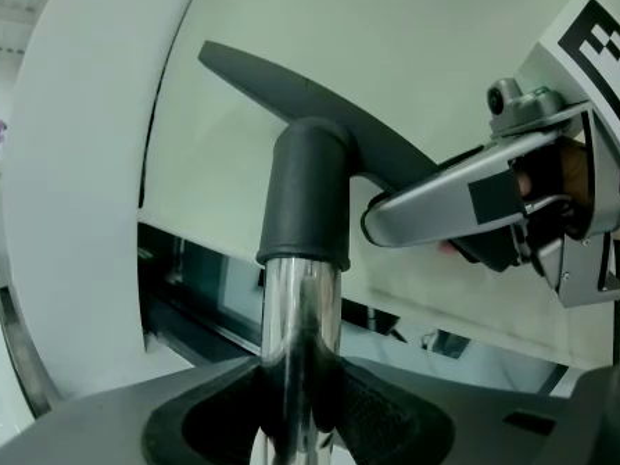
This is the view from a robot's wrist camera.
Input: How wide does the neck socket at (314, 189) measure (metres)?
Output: About 0.037 metres.
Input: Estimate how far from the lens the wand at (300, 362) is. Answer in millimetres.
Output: It's roughly 79 millimetres from the lens.
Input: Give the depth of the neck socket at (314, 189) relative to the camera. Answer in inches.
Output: Somewhere near 3.4 inches.
